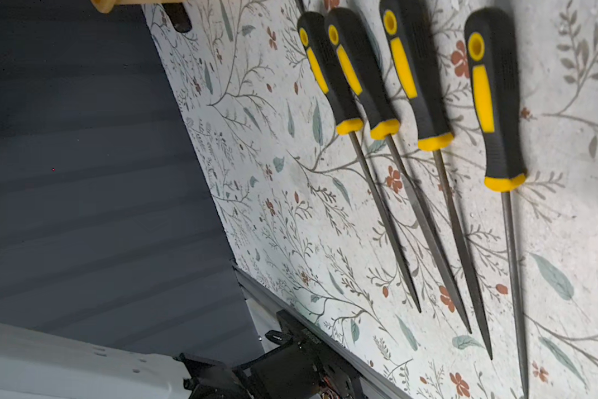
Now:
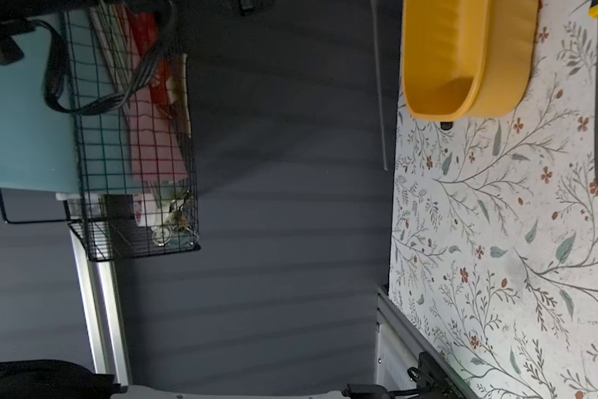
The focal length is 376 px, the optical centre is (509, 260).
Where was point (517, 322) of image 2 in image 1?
[321, 237]
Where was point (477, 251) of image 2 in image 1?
[267, 173]
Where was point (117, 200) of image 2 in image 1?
out of view
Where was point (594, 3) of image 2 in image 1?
out of view
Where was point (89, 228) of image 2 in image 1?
out of view
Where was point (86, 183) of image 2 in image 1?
out of view
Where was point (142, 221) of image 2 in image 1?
out of view
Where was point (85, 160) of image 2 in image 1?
out of view
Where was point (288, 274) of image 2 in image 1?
[94, 274]
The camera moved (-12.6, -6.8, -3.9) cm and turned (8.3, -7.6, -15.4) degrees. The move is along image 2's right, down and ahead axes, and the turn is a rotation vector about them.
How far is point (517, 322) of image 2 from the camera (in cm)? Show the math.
Same point in image 1: (321, 237)
Lens distortion: small
Corrected for the turn = (321, 237) rotated by (-8.3, 7.6, 15.4) degrees = (385, 251)
Shift in x = 385 - 517 = -132 px
Pixels from centre = 385 - 509 = -124 px
Depth = (focal length * move right - pixels from centre * move ahead) / shift = (376 * (-12.6) - (-124) * (-3.9)) / (-132) = (-4737.6 - 483.6) / (-132) = -5221.2 / (-132) = 39.6 cm
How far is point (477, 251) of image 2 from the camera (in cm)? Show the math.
Same point in image 1: (267, 173)
Lens distortion: small
Corrected for the turn = (267, 173) rotated by (-8.3, 7.6, 15.4) degrees = (359, 184)
Shift in x = 359 - 477 = -118 px
Pixels from centre = 359 - 509 = -150 px
Depth = (focal length * move right - pixels from centre * move ahead) / shift = (376 * (-12.6) - (-150) * (-3.9)) / (-118) = (-4737.6 - 585) / (-118) = -5322.6 / (-118) = 45.1 cm
